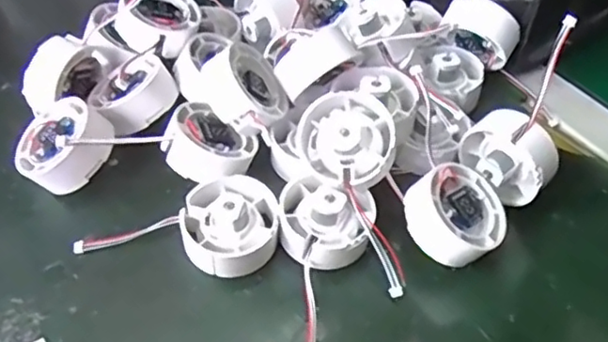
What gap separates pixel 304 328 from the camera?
1.060 feet

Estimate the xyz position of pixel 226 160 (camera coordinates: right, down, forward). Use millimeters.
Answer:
(-45, -6, 359)

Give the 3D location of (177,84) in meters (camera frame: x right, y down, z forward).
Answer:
(-0.084, -0.057, 0.406)

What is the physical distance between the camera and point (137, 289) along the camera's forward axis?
1.121 ft

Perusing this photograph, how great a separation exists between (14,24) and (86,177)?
0.978ft

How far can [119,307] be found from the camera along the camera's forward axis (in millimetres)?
335

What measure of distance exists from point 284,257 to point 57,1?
1.206 feet

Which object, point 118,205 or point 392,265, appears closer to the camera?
point 392,265

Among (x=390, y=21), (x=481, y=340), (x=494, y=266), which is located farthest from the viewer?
(x=390, y=21)

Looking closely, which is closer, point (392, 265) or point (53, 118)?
point (392, 265)

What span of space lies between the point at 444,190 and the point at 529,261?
66 mm

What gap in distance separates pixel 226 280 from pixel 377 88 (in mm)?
143

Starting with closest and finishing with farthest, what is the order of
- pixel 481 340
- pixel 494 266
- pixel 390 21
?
1. pixel 481 340
2. pixel 494 266
3. pixel 390 21

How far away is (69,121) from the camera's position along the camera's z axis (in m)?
0.37

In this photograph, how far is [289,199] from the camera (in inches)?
14.18

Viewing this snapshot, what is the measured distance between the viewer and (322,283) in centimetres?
34.4

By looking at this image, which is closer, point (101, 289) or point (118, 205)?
point (101, 289)

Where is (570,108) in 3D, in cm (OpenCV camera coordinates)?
(19.2, -4.5, 43.7)

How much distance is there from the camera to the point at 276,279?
344mm

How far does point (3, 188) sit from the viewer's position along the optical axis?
38.0cm

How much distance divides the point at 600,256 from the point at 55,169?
317 millimetres

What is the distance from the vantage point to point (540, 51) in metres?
0.46

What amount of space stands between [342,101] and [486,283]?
131mm
